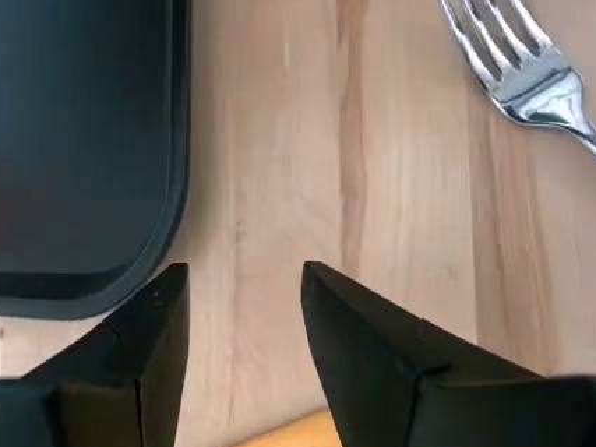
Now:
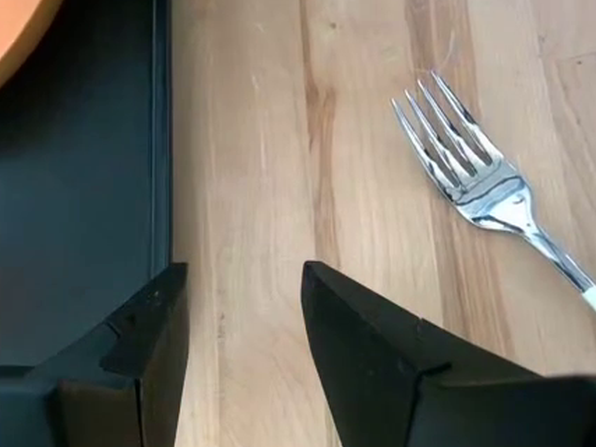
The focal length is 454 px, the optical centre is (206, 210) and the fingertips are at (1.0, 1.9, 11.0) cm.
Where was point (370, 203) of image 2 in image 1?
[401, 102]
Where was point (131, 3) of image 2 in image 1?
out of view
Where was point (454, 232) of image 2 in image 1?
[491, 130]
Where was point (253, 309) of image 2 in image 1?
[272, 214]
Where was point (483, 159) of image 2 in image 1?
[530, 49]
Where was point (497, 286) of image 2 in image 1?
[534, 188]
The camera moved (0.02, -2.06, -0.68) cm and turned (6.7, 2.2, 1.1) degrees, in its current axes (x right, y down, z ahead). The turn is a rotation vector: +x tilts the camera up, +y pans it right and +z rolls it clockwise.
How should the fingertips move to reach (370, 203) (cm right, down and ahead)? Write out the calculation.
In image 1: (401, 102)
Lens distortion: small
Corrected for the turn = (401, 102) rotated by (-6.7, -2.2, -1.1) degrees = (375, 155)
Parallax in y = 155 − 203 = -48 px
Pixels from centre = 155 − 210 = -55 px
Depth = (focal length × move down − pixels from centre × move ahead) ÷ parallax = (454 × (-2.06) − (-55) × (-0.68)) ÷ (-48) = (-935.24 − 37.4) ÷ (-48) = -972.64 ÷ (-48) = 20.3 cm
Right of the camera = (x − centre x) × depth ÷ focal length = (370 − 206) × 20.3 ÷ 454 = 7.3 cm
Down from the camera = (y − centre y) × depth ÷ focal length = (203 − 210) × 20.3 ÷ 454 = -0.3 cm
From the fingertips = (right, down, depth) − fingertips = (7.3, -0.3, 20.3) − (1.0, 1.9, 11.0) = (6.3, -2.2, 9.3) cm
If I closed now, would that point be between the fingertips? no
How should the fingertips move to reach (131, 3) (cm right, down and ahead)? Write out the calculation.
In image 1: out of view, so can't triangulate
Depth by eye ≈ 27.1 cm
Right of the camera = (x − centre x) × depth ÷ focal length = (131 − 206) × 27.1 ÷ 454 = -4.5 cm
Down from the camera = (y − centre y) × depth ÷ focal length = (3 − 210) × 27.1 ÷ 454 = -12.4 cm
From the fingertips = (right, down, depth) − fingertips = (-4.5, -12.4, 27.1) − (1.0, 1.9, 11.0) = (-5.5, -14.3, 16.1) cm
If I closed now, would that point be between the fingertips? no
